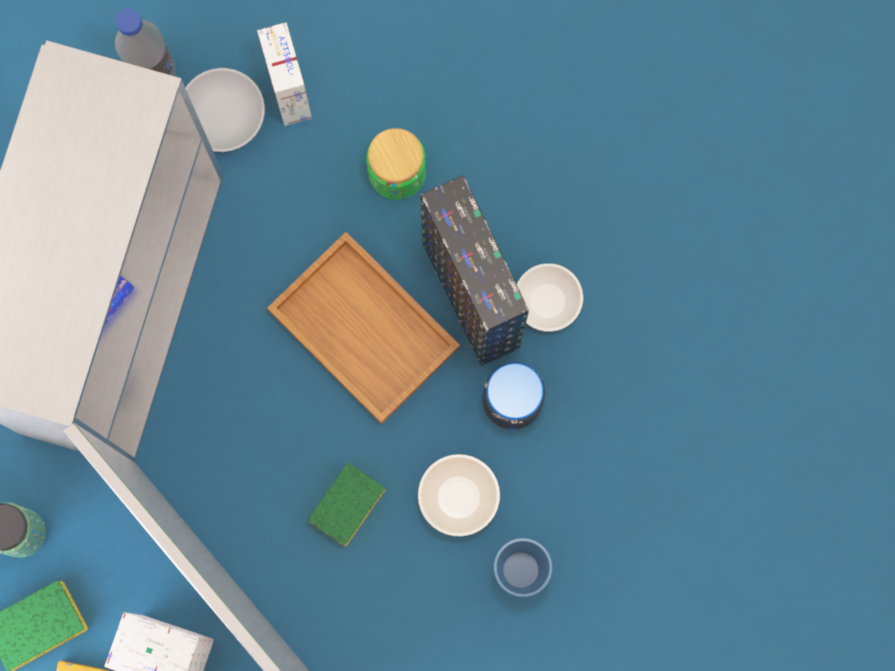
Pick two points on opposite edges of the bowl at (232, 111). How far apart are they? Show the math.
Physical size ≈ 10.5 cm
Edge pixels: (213, 69), (246, 142)
Size in pixels = sqrt((246 - 213)^2 + (142 - 69)^2) = 80 px
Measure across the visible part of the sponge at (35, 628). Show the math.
Physical size ≈ 7.3 cm
Edge pixels: (20, 600), (48, 651)
Size in pixels = sqrt((48 - 20)^2 + (651 - 600)^2) = 58 px
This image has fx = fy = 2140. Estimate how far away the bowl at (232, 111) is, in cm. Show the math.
Distance from the camera = focal length * physical size / size in pixels = 2140 * 10.5 / 80 = 280.9 cm
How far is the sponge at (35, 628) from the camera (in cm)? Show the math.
Distance from the camera = focal length * physical size / size in pixels = 2140 * 7.3 / 58 = 269.3 cm
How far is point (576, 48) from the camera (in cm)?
283.3
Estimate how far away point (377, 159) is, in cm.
270.7
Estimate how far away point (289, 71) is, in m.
2.655
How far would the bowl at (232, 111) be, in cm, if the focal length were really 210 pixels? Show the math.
Distance from the camera = focal length * physical size / size in pixels = 210 * 10.5 / 80 = 27.6 cm
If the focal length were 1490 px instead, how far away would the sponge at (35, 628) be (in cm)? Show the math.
Distance from the camera = focal length * physical size / size in pixels = 1490 * 7.3 / 58 = 187.5 cm
